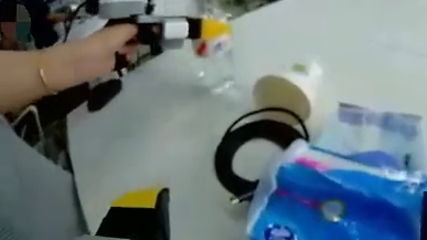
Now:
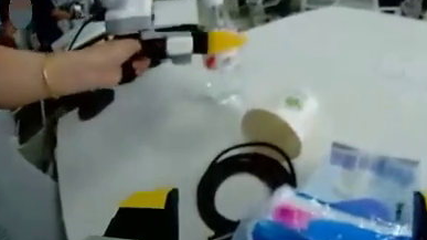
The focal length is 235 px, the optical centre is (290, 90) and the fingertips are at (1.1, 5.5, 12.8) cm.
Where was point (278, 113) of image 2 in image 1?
[287, 77]
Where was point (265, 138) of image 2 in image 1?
[276, 103]
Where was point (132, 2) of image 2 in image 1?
out of view
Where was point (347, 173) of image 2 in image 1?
[355, 129]
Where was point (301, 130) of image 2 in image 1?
[309, 93]
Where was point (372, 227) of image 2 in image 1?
[384, 174]
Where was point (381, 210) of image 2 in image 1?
[390, 161]
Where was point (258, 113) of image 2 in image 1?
[269, 79]
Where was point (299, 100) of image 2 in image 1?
[305, 66]
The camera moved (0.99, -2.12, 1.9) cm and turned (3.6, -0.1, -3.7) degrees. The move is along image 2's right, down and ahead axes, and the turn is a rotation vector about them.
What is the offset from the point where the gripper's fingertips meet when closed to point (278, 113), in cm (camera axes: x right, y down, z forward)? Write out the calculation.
Match in image 1: (287, 77)
Lens distortion: small
Without the rotation = (287, 77) rotated by (-3.6, 0.1, 3.7) degrees = (288, 92)
Shift in y = 92 - 113 = -21 px
Pixels from centre = 92 - 90 = 2 px
Depth = (focal length × move down - pixels from centre × move ahead) / shift = (235 × (-2.12) - 2 × 1.9) / (-21) = (-498.2 - 3.8) / (-21) = -502 / (-21) = 23.9 cm
Right of the camera = (x - centre x) × depth / focal length = (278 - 290) × 23.9 / 235 = -1.2 cm
Down from the camera = (y - centre y) × depth / focal length = (113 - 90) × 23.9 / 235 = 2.3 cm
From the fingertips = (right, down, depth) - fingertips = (-1.2, 2.3, 23.9) - (1.1, 5.5, 12.8) = (-2.3, -3.2, 11.1) cm
Would closing now pinch that exact spot? no
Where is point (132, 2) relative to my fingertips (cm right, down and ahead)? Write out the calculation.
Match in image 1: out of view, so can't triangulate
Depth by eye ≈ 21.7 cm
Right of the camera ≈ -18.6 cm
Down from the camera ≈ -10.3 cm
From the fingertips = (right, down, depth) - fingertips = (-18.6, -10.3, 21.7) - (1.1, 5.5, 12.8) = (-19.7, -15.8, 8.9) cm
Would closing now pinch that exact spot? no
